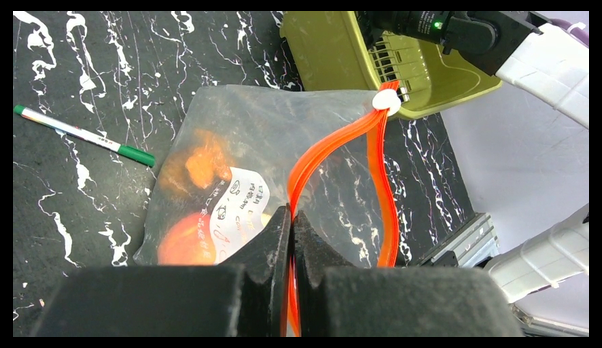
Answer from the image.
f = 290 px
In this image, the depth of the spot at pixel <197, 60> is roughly 41.2cm.
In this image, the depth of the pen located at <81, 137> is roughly 32.3cm.
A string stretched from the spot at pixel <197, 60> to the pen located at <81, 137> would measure 18.0cm.
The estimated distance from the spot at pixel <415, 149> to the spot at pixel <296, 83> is 31.3cm.
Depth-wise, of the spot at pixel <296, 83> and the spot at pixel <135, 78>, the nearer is the spot at pixel <135, 78>.
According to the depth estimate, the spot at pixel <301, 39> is 44.3cm from the camera.
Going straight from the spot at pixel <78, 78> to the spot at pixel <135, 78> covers 6.0cm.
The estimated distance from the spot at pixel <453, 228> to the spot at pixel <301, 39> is 53.4cm.
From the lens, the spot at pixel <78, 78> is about 33.5cm away.
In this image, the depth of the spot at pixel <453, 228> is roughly 67.1cm.
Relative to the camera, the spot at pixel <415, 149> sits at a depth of 63.9cm.
